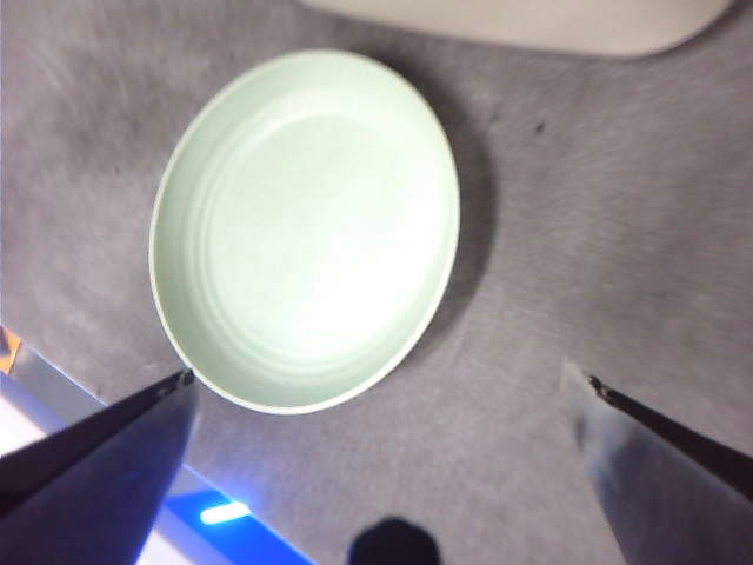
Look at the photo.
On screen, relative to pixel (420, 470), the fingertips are higher.
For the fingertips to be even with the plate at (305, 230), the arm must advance 18 cm.
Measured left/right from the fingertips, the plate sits 5 cm to the left.
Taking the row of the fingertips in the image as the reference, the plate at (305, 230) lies above it.
